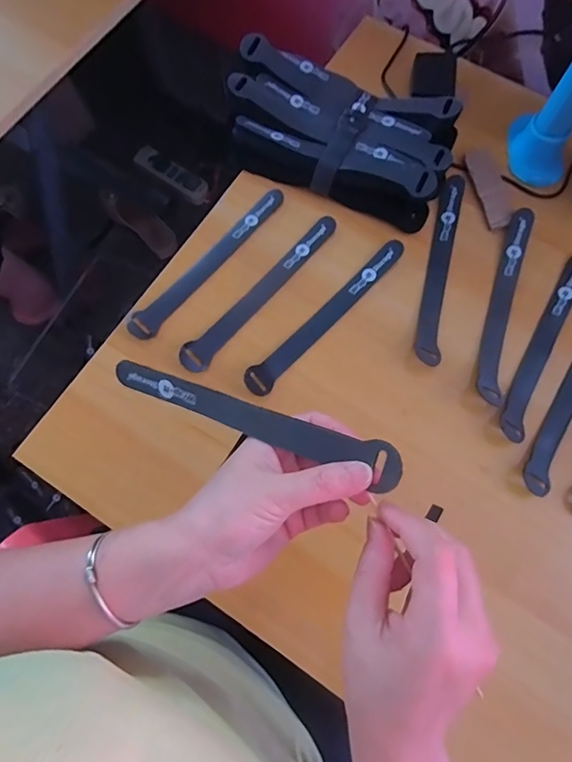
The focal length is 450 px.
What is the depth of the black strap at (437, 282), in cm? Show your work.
Endpoints: (452, 175), (425, 365)
Actual size ≈ 17.7 cm
Size in pixels = √((452 − 425)² + (365 − 175)²) = 192 px
Depth = focal length × actual size ÷ size in pixels = 450 × 17.7 ÷ 192 = 41.5 cm
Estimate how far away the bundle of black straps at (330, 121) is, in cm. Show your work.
Endpoints: (226, 92), (451, 163)
Actual size ≈ 22.7 cm
Size in pixels = √((451 − 226)² + (163 − 92)²) = 236 px
Depth = focal length × actual size ÷ size in pixels = 450 × 22.7 ÷ 236 = 43.3 cm
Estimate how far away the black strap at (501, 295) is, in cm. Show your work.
Endpoints: (520, 209), (486, 400)
Actual size ≈ 17.2 cm
Size in pixels = √((520 − 486)² + (400 − 209)²) = 194 px
Depth = focal length × actual size ÷ size in pixels = 450 × 17.2 ÷ 194 = 39.9 cm
